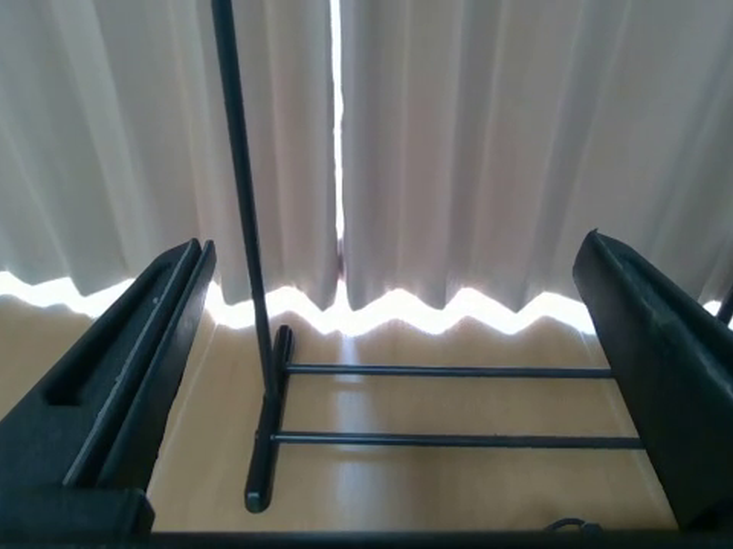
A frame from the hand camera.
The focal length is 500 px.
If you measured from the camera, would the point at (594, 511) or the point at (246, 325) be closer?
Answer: The point at (594, 511).
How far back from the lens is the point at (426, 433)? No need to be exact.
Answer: Approximately 0.92 metres.
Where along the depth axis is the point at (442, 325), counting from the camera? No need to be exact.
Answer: Approximately 1.15 metres.
